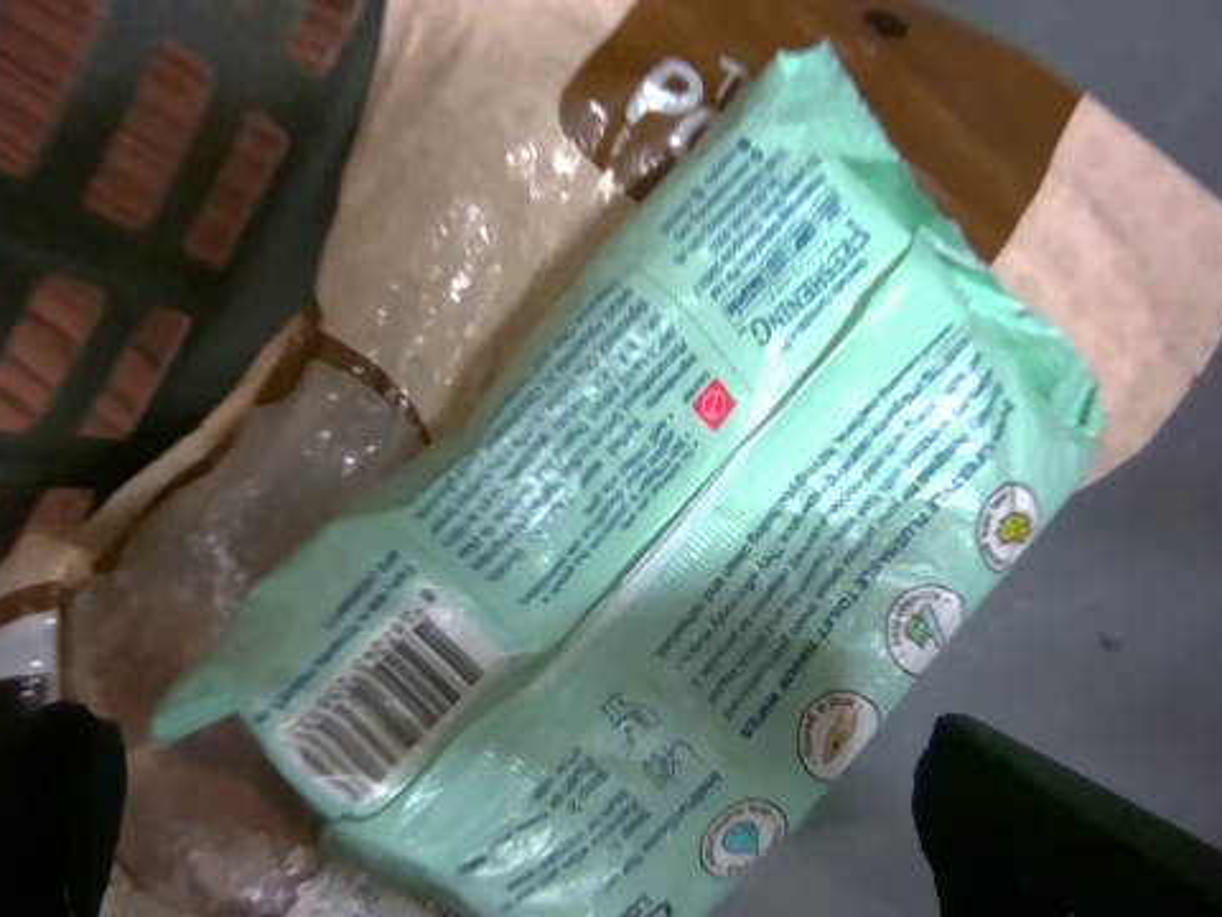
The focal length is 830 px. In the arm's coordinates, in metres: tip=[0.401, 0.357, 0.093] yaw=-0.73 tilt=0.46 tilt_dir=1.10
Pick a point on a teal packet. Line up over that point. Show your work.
Teal packet: pixel (563, 673)
Spot straight below the gripper: (510, 725)
Error right in the image ≈ 0.006 m
Error up in the image ≈ 0.007 m
Image right, in the arm's axes = (cos(yaw), sin(yaw)) = (cos(-0.73), sin(-0.73)) = (0.745, -0.667)
Image up, in the arm's axes = (-sin(yaw), cos(yaw)) = (0.667, 0.745)
Move = error right · image right + error up · image up = 0.006 · (0.745, -0.667) + 0.007 · (0.667, 0.745) = (0.009, 0.001) m
Target = tip + move = (0.401, 0.357) + (0.009, 0.001) = (0.410, 0.358) m
Length of the move = √(0.009² + 0.001²) = 0.009 m
Already lined up (within 0.02 m)? 0.009 < 0.02, so yes
